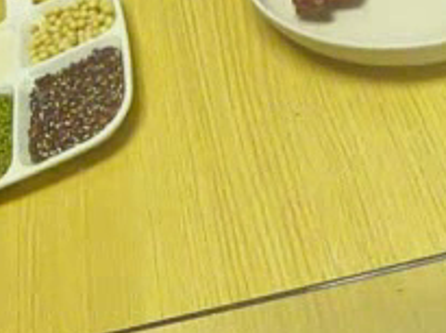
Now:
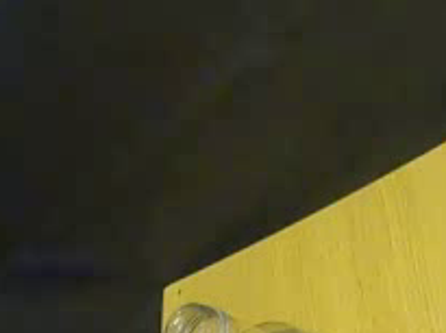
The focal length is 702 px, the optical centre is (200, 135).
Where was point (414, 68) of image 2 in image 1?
out of view
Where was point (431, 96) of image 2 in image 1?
out of view
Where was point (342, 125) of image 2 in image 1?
out of view
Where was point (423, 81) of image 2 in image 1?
out of view
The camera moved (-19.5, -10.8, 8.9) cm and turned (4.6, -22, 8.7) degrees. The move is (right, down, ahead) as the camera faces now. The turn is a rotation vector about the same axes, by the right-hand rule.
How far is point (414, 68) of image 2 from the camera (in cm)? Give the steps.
In image 1: out of view, so can't triangulate
Depth ≈ 52.8 cm
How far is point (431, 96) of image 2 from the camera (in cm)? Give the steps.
In image 1: out of view, so can't triangulate
Depth ≈ 54.7 cm
